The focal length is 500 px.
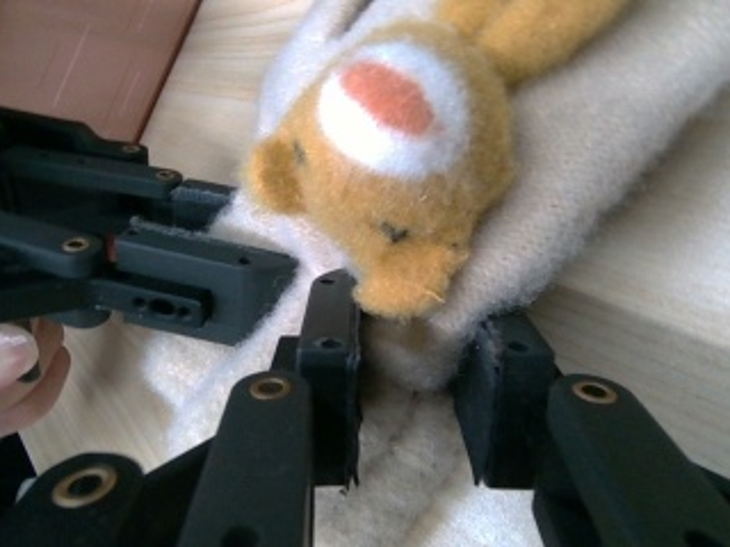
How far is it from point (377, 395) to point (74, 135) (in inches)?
4.95

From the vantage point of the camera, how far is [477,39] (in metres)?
0.085

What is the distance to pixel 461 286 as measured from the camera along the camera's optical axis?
79mm

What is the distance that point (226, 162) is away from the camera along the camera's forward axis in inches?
7.52

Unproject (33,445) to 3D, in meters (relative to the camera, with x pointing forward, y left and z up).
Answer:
(0.233, 0.160, -0.083)

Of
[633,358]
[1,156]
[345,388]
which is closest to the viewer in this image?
[345,388]

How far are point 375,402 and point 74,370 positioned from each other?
189 mm

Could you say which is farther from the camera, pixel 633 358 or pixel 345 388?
pixel 633 358

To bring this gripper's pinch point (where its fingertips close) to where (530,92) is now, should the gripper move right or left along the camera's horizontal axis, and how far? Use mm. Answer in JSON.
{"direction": "right", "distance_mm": 22}

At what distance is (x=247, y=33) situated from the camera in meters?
0.207

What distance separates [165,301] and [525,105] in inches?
3.33

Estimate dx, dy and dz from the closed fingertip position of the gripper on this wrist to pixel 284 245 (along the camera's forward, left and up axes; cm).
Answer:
(0.6, 2.6, 1.3)

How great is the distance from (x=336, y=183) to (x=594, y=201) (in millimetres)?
42

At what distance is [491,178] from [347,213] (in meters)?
0.023

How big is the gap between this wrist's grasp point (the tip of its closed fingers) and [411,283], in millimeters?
37

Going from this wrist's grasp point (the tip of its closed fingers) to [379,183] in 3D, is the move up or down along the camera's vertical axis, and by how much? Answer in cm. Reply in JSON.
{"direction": "up", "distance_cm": 2.0}

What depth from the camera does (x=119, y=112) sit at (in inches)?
9.00

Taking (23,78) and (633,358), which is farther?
(23,78)

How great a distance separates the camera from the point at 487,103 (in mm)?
73

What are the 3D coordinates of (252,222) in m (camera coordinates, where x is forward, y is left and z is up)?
(0.126, 0.029, 0.013)

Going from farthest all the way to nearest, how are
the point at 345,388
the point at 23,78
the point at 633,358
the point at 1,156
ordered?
the point at 23,78 > the point at 1,156 > the point at 633,358 > the point at 345,388

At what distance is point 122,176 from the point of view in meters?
0.139

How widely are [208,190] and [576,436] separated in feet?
0.376

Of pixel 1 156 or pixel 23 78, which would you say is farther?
pixel 23 78

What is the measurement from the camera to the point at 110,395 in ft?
0.658

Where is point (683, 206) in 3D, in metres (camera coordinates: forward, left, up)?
(0.093, -0.059, 0.012)

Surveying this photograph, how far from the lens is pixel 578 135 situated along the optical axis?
0.266 feet
